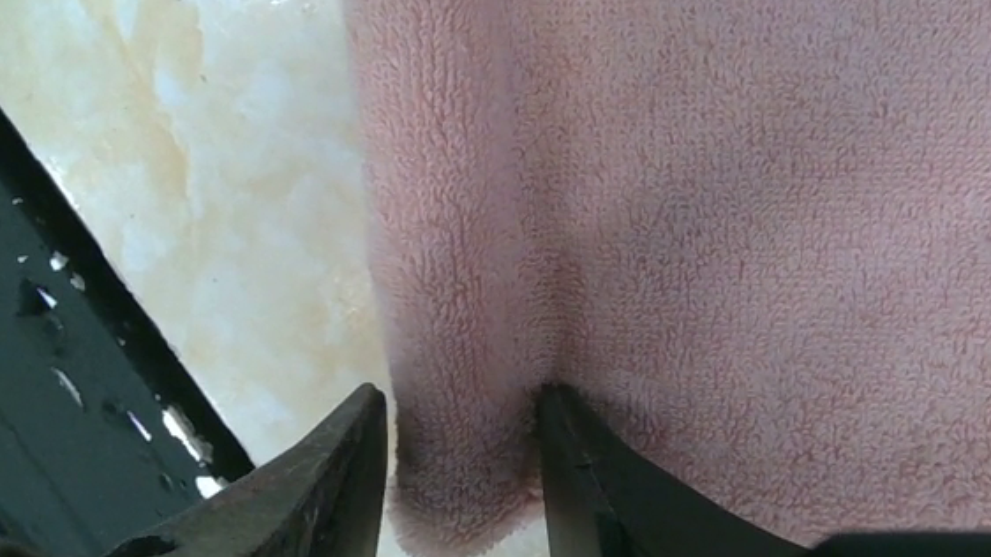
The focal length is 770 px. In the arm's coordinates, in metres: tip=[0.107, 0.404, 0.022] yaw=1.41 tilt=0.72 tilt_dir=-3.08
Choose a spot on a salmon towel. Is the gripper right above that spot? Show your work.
Salmon towel: at (801, 111)
Spot straight below the gripper: (467, 399)
Error right in the image ≈ 0.059 m
Error up in the image ≈ 0.055 m
Image right, in the arm's axes = (cos(yaw), sin(yaw)) = (cos(1.41), sin(1.41)) = (0.160, 0.987)
Image up, in the arm's axes = (-sin(yaw), cos(yaw)) = (-0.987, 0.160)
Move = error right · image right + error up · image up = 0.059 · (0.160, 0.987) + 0.055 · (-0.987, 0.160) = (-0.045, 0.067) m
Goal = tip + move = (0.107, 0.404) + (-0.045, 0.067) = (0.062, 0.471) m
Distance to move = √((-0.045)² + 0.067²) = 0.081 m
Lined up (within 0.02 m)? 0.081 ≥ 0.02, so no
